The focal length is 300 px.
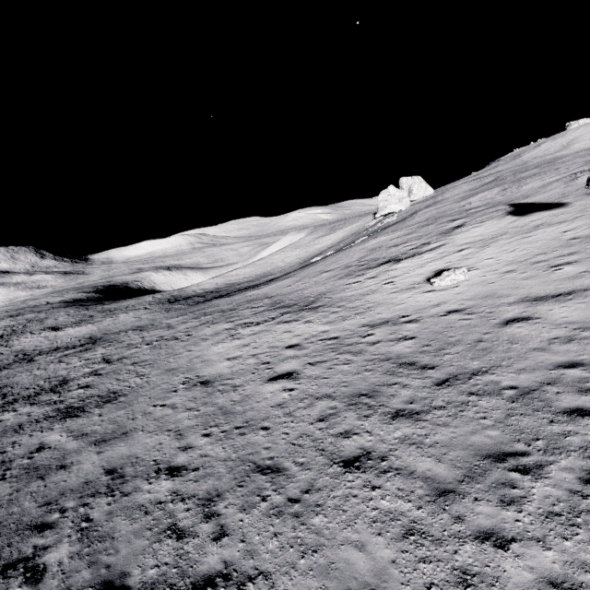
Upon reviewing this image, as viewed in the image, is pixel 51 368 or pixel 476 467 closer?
pixel 476 467

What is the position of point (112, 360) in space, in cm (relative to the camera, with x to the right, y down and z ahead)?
(-1489, 539, 2412)

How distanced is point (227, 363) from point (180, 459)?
23.5 ft

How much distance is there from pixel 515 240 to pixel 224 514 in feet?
71.5

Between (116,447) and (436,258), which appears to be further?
(436,258)

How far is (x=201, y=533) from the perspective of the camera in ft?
23.4

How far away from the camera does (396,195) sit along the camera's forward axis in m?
63.7

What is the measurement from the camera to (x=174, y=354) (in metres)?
21.5

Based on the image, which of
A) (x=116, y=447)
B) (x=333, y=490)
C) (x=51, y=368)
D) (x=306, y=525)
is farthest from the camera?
(x=51, y=368)

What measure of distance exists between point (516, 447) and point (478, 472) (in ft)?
3.80

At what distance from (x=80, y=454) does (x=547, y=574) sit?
1466 centimetres

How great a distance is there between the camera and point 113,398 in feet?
54.2

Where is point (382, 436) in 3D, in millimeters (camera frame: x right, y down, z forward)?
(2473, 4017, 8375)

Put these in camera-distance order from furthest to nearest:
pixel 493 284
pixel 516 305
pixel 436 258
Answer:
pixel 436 258 > pixel 493 284 > pixel 516 305

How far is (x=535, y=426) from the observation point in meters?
7.21

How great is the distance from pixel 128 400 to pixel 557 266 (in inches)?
894

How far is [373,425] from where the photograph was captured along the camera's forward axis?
29.1 ft

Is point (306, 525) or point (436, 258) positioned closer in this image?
point (306, 525)

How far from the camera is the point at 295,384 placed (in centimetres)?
1245

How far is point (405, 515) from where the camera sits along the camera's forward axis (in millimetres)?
6188

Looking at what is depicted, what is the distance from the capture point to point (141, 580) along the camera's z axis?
6.45 m

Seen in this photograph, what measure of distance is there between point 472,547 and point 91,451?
13.3 meters

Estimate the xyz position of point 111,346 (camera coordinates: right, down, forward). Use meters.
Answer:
(-18.48, 5.14, 29.64)
